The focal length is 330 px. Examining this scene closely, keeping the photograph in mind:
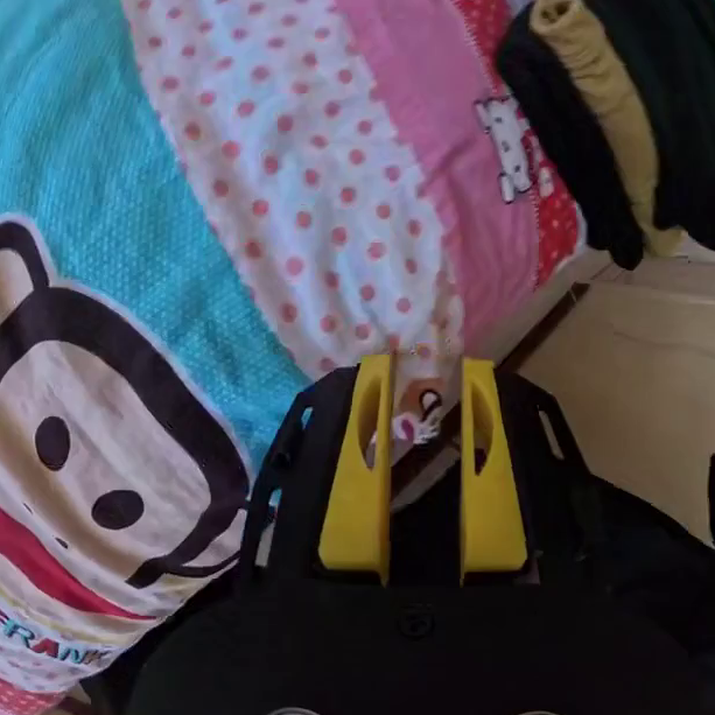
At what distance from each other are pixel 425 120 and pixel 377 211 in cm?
7.4

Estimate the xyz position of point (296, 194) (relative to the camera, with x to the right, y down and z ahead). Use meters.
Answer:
(-0.032, -0.079, 0.151)

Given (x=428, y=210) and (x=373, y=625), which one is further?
(x=428, y=210)

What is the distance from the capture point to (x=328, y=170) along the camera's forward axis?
15.6 cm

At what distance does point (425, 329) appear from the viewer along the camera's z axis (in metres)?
0.199

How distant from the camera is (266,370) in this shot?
156mm

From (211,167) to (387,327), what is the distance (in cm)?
12.4

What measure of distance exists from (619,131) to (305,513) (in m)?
0.378

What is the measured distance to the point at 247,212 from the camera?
0.144 meters

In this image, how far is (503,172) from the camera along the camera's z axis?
0.702 feet

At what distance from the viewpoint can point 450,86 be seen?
179 millimetres

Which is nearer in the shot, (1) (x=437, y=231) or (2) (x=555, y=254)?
(1) (x=437, y=231)

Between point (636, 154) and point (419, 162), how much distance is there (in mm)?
248

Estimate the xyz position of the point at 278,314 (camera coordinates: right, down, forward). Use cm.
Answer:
(-3.8, -2.0, 15.7)

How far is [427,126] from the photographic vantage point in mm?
175

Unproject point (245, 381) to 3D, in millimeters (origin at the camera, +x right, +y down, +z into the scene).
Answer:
(-53, 11, 153)

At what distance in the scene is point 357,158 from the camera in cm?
16.1

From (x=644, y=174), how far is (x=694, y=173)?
0.056 meters

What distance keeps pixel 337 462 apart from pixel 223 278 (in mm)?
102

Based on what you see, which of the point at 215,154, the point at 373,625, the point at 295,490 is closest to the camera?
the point at 373,625

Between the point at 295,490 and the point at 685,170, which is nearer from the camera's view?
the point at 295,490

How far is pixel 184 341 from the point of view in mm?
139

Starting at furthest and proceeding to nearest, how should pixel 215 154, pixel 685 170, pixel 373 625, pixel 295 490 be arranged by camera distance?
pixel 685 170 → pixel 215 154 → pixel 295 490 → pixel 373 625
